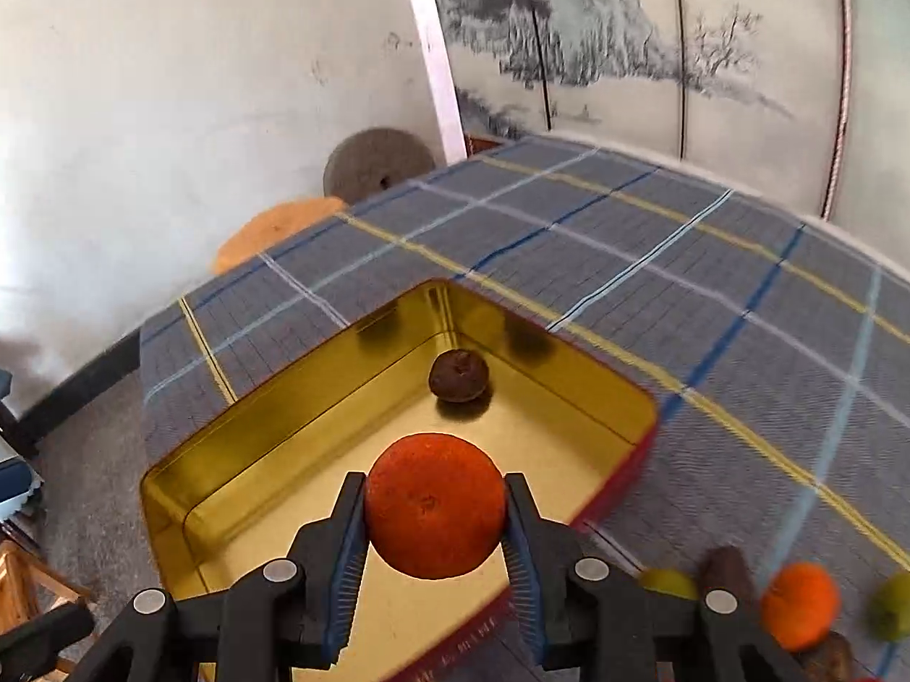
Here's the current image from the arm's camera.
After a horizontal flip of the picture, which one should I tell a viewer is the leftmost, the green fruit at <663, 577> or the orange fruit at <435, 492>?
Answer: the green fruit
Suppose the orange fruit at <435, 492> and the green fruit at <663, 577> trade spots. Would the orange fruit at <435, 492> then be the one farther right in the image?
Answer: yes
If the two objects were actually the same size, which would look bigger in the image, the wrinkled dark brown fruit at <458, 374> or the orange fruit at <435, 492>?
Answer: the orange fruit
